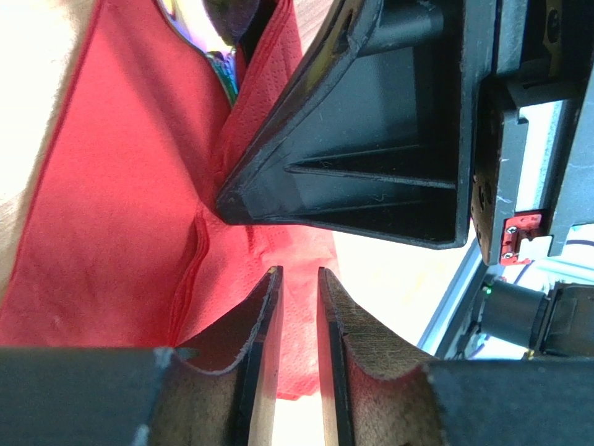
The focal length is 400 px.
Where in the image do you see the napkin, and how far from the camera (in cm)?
(124,186), 11.9 cm

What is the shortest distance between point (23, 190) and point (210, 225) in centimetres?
5.9

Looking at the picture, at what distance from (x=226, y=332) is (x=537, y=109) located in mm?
76

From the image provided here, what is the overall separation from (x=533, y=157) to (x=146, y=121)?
0.102 meters

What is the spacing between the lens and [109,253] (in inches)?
4.72

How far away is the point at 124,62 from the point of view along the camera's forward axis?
0.111 meters

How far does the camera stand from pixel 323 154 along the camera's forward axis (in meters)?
0.115

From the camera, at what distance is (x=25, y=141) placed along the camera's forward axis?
0.098m

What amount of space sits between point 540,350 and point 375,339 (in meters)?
0.382

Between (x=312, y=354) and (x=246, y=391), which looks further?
(x=312, y=354)

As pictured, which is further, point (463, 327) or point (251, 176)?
point (463, 327)

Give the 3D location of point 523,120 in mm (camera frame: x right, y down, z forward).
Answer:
(44, -20, 76)

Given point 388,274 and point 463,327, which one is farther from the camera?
point 463,327

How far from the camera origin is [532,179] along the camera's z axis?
8.7cm

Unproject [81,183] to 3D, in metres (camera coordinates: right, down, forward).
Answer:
(-0.059, -0.011, 0.109)

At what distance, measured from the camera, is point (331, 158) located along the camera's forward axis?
0.116 m

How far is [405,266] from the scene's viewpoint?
0.293 meters

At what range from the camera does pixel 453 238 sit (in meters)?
0.115
